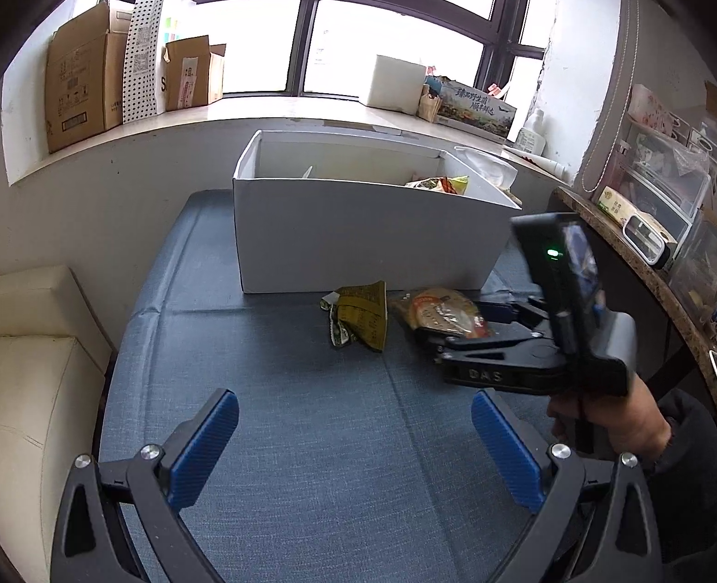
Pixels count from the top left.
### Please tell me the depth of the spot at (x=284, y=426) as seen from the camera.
It's roughly 18.2 centimetres from the lens.

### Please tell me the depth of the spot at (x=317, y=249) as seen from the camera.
It's roughly 25.1 centimetres from the lens.

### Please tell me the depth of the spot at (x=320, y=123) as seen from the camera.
It's roughly 41.7 centimetres from the lens.

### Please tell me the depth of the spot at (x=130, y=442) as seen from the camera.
It's roughly 13.7 centimetres from the lens.

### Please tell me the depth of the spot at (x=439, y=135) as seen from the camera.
It's roughly 49.9 centimetres from the lens.

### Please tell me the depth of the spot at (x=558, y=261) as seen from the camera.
It's roughly 12.2 centimetres from the lens.

